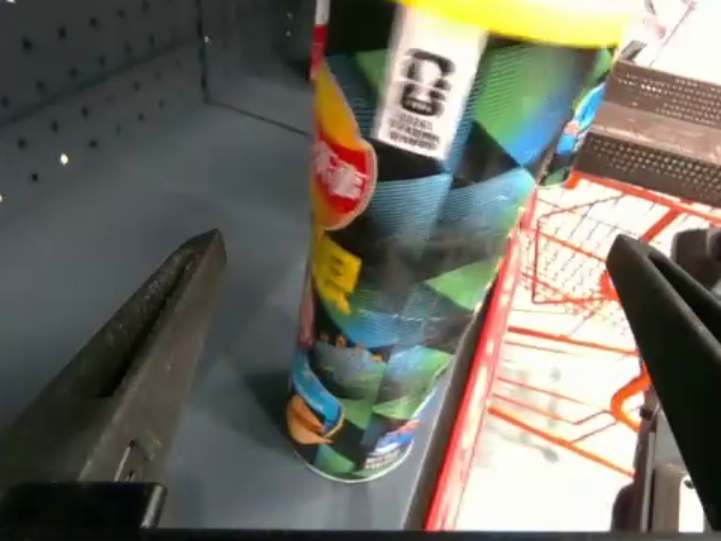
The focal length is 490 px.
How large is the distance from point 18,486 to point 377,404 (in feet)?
0.378

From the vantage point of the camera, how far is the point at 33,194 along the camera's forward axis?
12.37 inches

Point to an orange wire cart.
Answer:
(574,346)

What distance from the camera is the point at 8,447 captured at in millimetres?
69

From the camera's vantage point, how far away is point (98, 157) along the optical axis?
354mm

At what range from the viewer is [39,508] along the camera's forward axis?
62 millimetres

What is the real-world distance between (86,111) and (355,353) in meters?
0.292

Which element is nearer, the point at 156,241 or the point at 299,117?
the point at 156,241

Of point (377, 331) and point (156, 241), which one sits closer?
point (377, 331)

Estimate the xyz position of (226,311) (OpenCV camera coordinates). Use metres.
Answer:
(-0.074, 0.023, 0.273)

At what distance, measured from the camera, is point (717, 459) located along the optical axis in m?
0.082

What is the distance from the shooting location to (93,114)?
0.341m

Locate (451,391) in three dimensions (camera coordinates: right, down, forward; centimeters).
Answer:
(4.9, 6.5, 26.0)

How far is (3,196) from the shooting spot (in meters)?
0.297

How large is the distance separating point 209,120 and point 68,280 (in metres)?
0.197

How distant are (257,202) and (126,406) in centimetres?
28.2

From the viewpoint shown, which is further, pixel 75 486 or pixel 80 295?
pixel 80 295

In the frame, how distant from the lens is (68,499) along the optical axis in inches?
2.48
